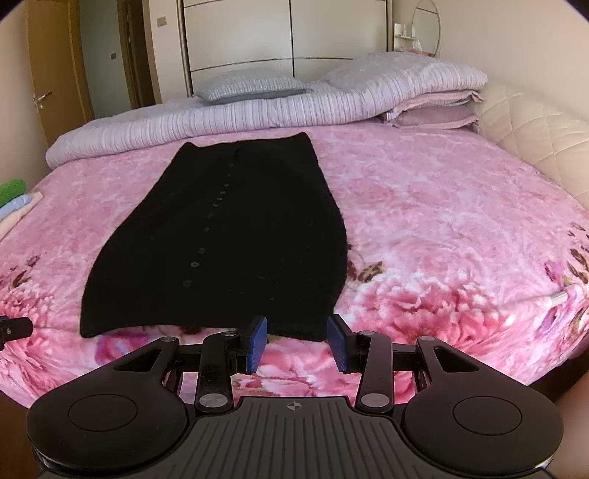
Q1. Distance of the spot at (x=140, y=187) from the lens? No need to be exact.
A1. Approximately 59 cm

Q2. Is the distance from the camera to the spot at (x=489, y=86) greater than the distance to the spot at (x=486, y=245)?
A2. Yes

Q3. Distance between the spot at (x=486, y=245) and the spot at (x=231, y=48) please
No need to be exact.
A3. Approximately 197 cm

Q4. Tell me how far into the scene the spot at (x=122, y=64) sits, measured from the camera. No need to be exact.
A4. Approximately 165 cm

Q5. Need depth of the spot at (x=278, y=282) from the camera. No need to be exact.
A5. Approximately 32 cm

